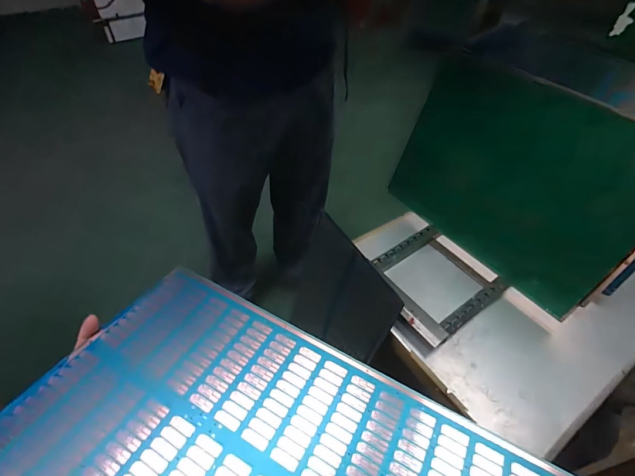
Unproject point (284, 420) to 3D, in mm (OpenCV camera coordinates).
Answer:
(-30, 166, 332)

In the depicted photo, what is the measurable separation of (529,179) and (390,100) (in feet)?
4.020

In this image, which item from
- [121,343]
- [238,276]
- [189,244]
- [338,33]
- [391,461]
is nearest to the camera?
[391,461]

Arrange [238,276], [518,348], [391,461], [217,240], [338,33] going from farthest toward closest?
[238,276] > [217,240] > [338,33] > [518,348] > [391,461]

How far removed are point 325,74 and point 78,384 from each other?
0.644 meters

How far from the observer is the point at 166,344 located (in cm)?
37.9

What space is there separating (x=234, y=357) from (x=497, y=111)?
0.603m

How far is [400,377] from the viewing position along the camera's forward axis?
60.7cm

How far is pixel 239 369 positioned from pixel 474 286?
0.484m

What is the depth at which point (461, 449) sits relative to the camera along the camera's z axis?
320mm

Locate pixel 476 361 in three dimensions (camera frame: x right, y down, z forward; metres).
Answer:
(0.255, 0.199, 0.585)

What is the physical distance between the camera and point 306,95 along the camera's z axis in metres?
0.713

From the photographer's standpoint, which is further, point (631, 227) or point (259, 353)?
point (631, 227)

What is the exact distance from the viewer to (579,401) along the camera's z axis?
547mm

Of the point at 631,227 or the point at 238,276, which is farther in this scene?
the point at 238,276

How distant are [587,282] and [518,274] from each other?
4.36 inches

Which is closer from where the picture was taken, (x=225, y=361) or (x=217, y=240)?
(x=225, y=361)

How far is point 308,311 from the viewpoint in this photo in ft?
2.569

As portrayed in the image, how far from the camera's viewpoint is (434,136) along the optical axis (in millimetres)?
732

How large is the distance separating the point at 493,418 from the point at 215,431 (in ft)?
1.349

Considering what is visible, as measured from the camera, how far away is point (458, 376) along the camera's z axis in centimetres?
57.0

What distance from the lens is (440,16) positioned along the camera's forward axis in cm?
237.3

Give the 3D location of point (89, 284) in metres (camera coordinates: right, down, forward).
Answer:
(-0.747, 0.150, 1.187)
